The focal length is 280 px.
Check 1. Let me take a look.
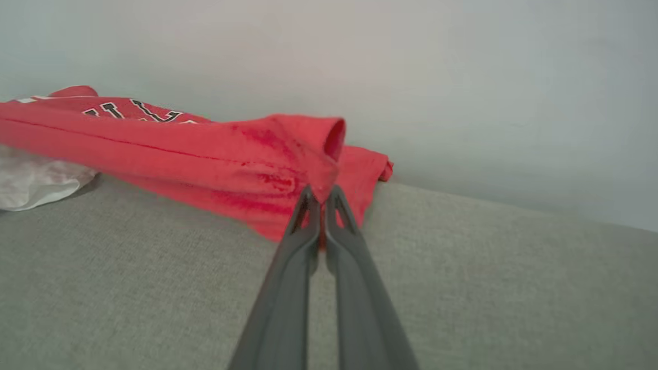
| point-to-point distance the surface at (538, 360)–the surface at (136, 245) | 10.8 inches |
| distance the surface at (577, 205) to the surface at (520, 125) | 7.5 inches |
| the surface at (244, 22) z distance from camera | 11.5 inches |
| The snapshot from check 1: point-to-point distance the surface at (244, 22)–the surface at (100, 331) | 12.0 inches |
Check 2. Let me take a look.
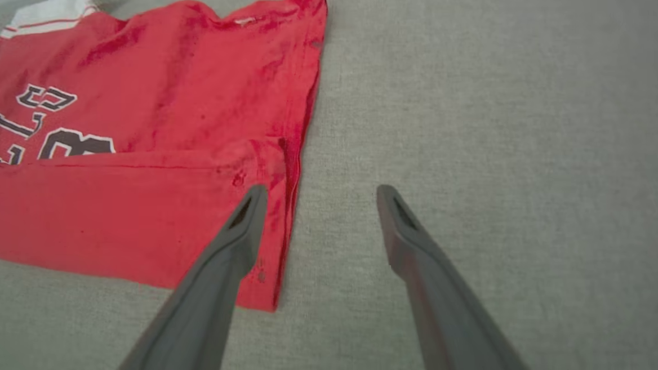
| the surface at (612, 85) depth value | 7.3 inches |
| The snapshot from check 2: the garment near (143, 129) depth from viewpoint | 7.9 inches |
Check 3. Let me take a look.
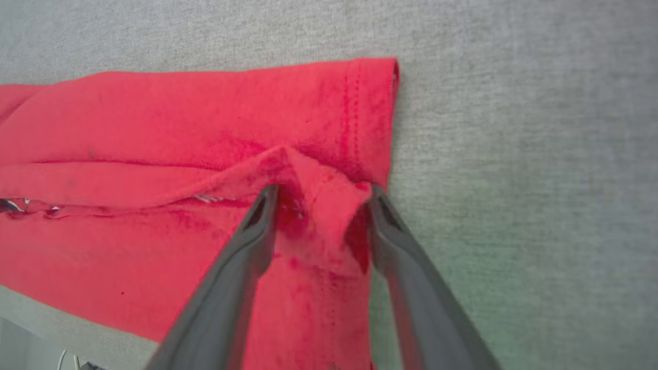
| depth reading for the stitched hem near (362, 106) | 3.9 inches |
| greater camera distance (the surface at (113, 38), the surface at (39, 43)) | The surface at (39, 43) |
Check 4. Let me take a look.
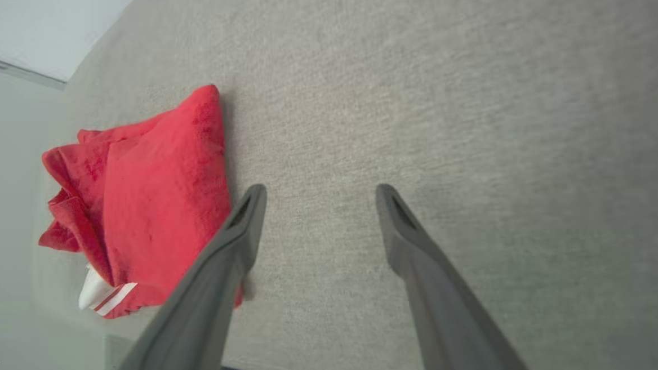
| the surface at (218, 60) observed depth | 8.5 inches |
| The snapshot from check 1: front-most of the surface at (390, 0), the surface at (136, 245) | The surface at (136, 245) |
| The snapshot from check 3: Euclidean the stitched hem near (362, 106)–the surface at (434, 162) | 1.3 inches |
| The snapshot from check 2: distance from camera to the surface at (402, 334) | 5.8 inches |
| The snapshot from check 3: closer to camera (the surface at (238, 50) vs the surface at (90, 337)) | The surface at (238, 50) |
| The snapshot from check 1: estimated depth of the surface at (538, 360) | 6.4 inches |
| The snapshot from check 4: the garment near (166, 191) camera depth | 7.3 inches |
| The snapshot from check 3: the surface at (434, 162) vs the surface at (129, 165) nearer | The surface at (434, 162) |
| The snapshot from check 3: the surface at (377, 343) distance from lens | 4.4 inches |
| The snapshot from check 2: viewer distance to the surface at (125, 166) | 7.2 inches |
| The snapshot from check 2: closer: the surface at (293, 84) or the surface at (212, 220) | The surface at (212, 220) |
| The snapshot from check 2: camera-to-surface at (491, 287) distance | 5.9 inches |
